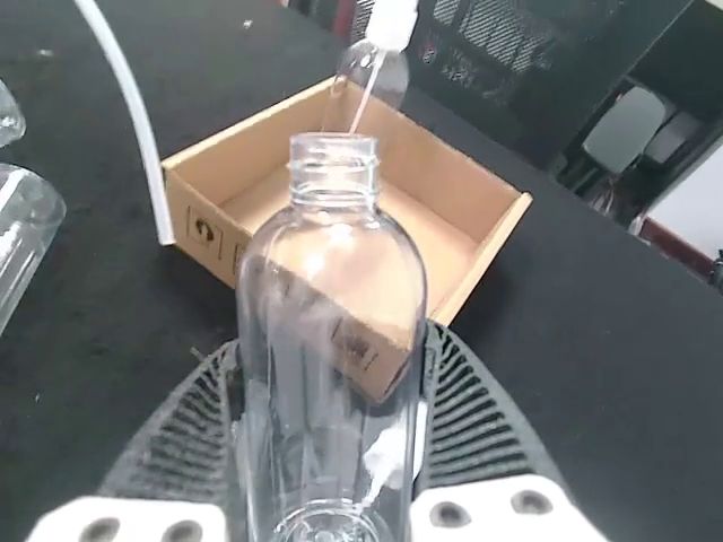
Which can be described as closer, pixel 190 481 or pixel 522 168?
pixel 190 481

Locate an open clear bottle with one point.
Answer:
(333, 328)

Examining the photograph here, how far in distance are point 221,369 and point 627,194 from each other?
1.25m

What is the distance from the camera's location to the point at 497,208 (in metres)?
0.33

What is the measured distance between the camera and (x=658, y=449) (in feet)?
0.93

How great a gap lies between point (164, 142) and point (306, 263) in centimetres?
24.9

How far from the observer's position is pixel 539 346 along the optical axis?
0.30m

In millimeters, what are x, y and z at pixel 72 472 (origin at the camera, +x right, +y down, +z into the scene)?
(-111, 81, 201)

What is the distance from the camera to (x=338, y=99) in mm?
306

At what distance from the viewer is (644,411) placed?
0.974 feet

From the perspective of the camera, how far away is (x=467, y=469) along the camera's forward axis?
0.08 m

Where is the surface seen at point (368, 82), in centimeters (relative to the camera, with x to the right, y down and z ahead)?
(0.7, -10.1, 28.5)

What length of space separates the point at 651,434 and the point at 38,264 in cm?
33.4

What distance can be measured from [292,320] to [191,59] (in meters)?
0.33

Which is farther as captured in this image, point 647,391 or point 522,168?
point 522,168

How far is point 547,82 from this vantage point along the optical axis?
21.58 inches

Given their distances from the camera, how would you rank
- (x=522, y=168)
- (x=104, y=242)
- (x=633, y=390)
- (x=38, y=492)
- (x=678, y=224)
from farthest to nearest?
(x=678, y=224), (x=522, y=168), (x=633, y=390), (x=104, y=242), (x=38, y=492)

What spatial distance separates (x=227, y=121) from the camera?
13.44 inches
